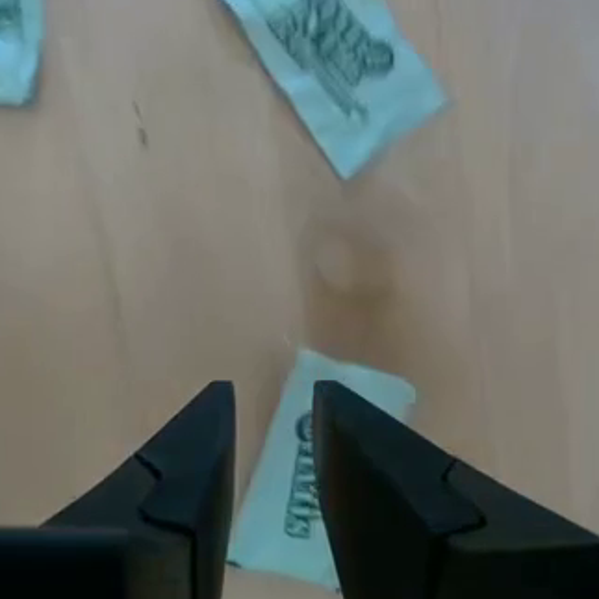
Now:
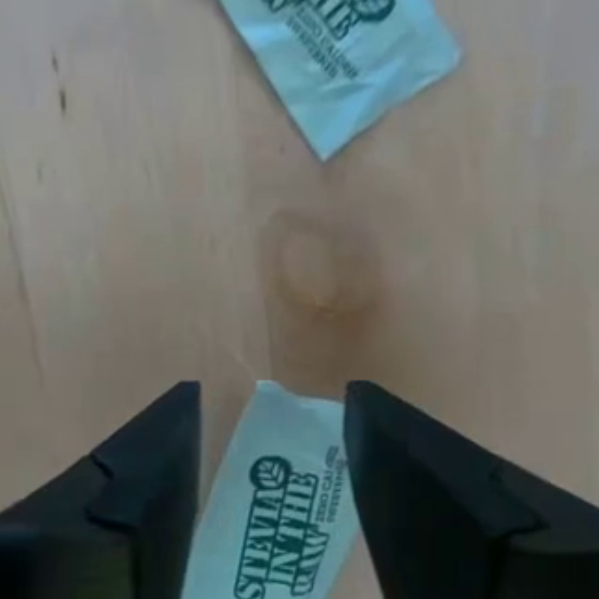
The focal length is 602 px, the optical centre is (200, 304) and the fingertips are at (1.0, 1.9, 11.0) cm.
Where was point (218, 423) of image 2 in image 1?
[268, 389]
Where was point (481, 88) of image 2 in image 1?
[466, 125]
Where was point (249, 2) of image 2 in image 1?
[284, 62]
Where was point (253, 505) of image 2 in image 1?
[298, 455]
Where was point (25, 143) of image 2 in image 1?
[113, 171]
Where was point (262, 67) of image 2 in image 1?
[295, 110]
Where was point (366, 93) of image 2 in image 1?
[376, 129]
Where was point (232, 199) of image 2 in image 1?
[274, 211]
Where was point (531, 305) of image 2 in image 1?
[511, 291]
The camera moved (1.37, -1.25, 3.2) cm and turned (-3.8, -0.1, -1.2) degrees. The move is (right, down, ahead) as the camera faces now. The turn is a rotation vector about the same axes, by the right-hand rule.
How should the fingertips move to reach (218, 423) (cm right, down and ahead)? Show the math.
In image 1: (268, 389)
Lens distortion: small
Corrected for the turn = (268, 389) rotated by (3.8, 0.1, 1.2) degrees = (267, 350)
Parallax in y = 350 - 423 = -73 px
Pixels from centre = 350 - 304 = 46 px
Depth = (focal length * move down - pixels from centre * move ahead) / parallax = (602 * (-1.25) - 46 * 3.2) / (-73) = (-752.5 - 147.2) / (-73) = -899.7 / (-73) = 12.3 cm
Right of the camera = (x - centre x) * depth / focal length = (218 - 200) * 12.3 / 602 = 0.4 cm
Down from the camera = (y - centre y) * depth / focal length = (423 - 304) * 12.3 / 602 = 2.4 cm
Offset = (right, down, depth) - fingertips = (0.4, 2.4, 12.3) - (1.0, 1.9, 11.0) = (-0.6, 0.5, 1.3) cm
Would the fingertips close on that exact spot? maybe
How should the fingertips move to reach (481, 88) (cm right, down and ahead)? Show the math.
In image 1: (466, 125)
Lens distortion: small
Corrected for the turn = (466, 125) rotated by (3.8, 0.1, 1.2) degrees = (477, 86)
Parallax in x = 477 - 481 = -4 px, too small to triangulate
Depth by eye: about 12.1 cm
Right of the camera = (x - centre x) * depth / focal length = (481 - 200) * 12.1 / 602 = 5.6 cm
Down from the camera = (y - centre y) * depth / focal length = (88 - 304) * 12.1 / 602 = -4.3 cm
Offset = (right, down, depth) - fingertips = (5.6, -4.3, 12.1) - (1.0, 1.9, 11.0) = (4.6, -6.2, 1.1) cm
Would the fingertips close on that exact spot? no
